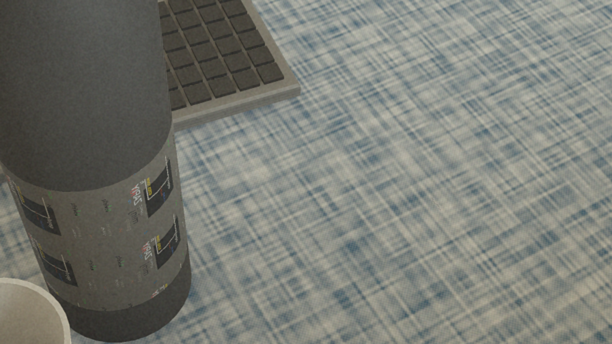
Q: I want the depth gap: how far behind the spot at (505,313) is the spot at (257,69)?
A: 10 centimetres
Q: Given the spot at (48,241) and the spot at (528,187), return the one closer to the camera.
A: the spot at (48,241)
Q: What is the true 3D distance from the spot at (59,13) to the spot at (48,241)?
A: 15 centimetres
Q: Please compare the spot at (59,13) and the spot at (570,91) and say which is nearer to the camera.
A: the spot at (59,13)
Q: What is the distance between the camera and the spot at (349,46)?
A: 70 centimetres
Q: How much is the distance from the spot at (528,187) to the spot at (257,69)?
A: 21 centimetres
